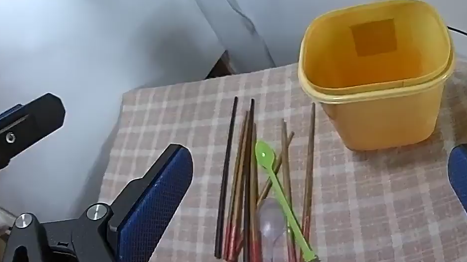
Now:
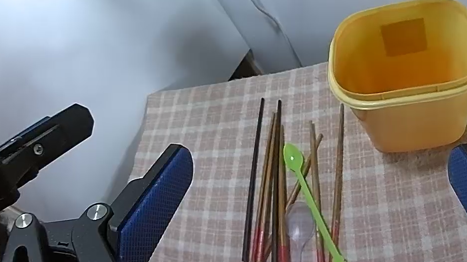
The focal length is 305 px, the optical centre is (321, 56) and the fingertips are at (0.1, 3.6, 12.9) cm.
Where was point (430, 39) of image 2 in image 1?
[400, 39]
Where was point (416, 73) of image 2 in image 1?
[386, 71]
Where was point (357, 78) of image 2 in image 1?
[326, 73]
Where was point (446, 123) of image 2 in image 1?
[415, 121]
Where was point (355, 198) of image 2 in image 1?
[325, 195]
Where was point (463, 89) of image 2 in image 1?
[429, 85]
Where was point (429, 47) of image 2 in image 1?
[398, 47]
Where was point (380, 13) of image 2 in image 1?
[350, 13]
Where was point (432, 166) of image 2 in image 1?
[401, 164]
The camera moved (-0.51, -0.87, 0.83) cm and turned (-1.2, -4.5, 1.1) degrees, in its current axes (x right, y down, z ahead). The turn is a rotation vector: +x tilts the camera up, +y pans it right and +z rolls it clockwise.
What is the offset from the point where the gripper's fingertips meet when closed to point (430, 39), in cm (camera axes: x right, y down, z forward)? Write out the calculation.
Match in image 1: (400, 39)
Lens distortion: small
With the camera's turn undone = (400, 39) rotated by (1.2, 4.5, -1.1) degrees = (426, 30)
Parallax in y = 30 - 39 = -9 px, too small to triangulate
Depth: about 32.4 cm
Right of the camera: about 12.2 cm
Down from the camera: about -2.0 cm
From the fingertips = (right, down, depth) - fingertips = (12.2, -2.0, 32.4) - (0.1, 3.6, 12.9) = (12.1, -5.6, 19.5) cm
Would the fingertips close on that exact spot? no
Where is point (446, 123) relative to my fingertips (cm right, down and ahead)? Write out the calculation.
Match in image 1: (415, 121)
Lens distortion: too large to triangulate
Depth: about 27.4 cm
Right of the camera: about 12.2 cm
Down from the camera: about 6.4 cm
From the fingertips = (right, down, depth) - fingertips = (12.2, 6.4, 27.4) - (0.1, 3.6, 12.9) = (12.1, 2.8, 14.5) cm
Would the fingertips close on that exact spot? no
